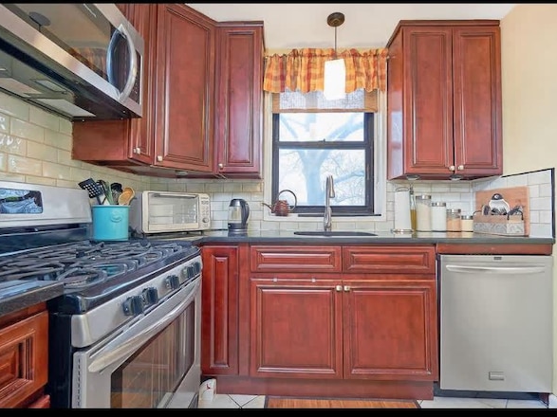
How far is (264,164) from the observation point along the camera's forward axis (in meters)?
2.36

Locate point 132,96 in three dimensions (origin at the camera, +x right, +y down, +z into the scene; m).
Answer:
(-0.71, -0.55, 1.48)

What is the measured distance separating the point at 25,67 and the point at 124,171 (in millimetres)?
1009

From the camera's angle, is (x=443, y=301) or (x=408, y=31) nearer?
(x=443, y=301)

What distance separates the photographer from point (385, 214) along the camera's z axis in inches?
91.5

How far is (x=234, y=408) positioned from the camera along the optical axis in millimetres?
1597

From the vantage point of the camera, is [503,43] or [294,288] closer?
[294,288]

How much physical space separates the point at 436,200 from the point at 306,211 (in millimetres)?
983

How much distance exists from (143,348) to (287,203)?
154 centimetres

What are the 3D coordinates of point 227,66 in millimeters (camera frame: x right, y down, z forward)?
(-340, -940, 2028)

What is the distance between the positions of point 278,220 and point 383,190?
0.84 m

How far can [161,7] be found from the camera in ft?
5.73

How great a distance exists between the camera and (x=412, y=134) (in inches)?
79.6

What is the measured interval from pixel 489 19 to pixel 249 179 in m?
1.92

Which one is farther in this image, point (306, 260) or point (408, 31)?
point (408, 31)

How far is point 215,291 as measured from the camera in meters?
1.69

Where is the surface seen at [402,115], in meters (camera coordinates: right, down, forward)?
(0.83, -0.62, 2.04)

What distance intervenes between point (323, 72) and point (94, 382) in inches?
87.3

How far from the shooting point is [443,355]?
1.63 meters

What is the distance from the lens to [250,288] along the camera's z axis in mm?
1686

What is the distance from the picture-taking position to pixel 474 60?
2.01m
